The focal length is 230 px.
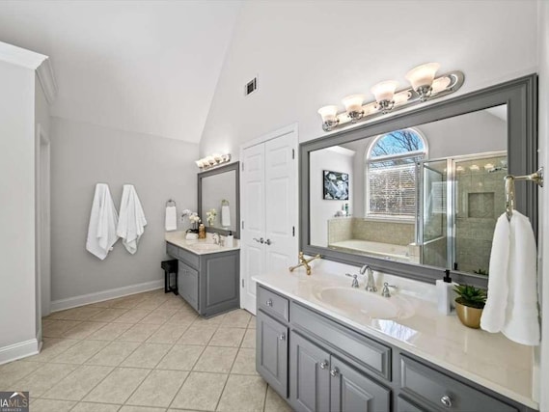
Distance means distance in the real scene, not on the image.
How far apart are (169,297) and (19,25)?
138 inches

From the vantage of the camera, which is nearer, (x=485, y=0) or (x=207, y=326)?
(x=485, y=0)

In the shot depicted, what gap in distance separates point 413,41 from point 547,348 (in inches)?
67.1

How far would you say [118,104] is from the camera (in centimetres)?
333

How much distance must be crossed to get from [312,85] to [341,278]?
1.71m

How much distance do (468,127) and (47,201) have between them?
430 cm

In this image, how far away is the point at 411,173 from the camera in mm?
1522

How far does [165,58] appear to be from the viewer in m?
3.07

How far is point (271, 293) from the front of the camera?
1.68 meters

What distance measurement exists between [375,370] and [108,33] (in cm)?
386

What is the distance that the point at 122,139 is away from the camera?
3.61 metres

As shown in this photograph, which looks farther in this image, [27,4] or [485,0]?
[27,4]

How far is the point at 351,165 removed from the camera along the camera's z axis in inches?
73.2

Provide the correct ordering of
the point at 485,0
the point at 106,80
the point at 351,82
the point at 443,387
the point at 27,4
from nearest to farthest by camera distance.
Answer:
the point at 443,387
the point at 485,0
the point at 351,82
the point at 27,4
the point at 106,80

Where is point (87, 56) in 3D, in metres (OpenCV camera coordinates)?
(-2.18, -1.74, 2.75)

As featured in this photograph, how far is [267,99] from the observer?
2650 mm

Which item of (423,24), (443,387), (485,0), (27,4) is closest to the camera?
(443,387)

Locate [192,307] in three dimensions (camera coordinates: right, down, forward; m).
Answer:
(-1.09, 1.35, 3.13)

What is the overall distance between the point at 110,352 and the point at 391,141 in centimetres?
303

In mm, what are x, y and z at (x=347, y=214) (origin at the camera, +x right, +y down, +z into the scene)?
(593, 71, 1887)

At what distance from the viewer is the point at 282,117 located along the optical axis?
2.48 meters

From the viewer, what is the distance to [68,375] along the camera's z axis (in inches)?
75.0

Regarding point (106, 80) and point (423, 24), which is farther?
point (106, 80)
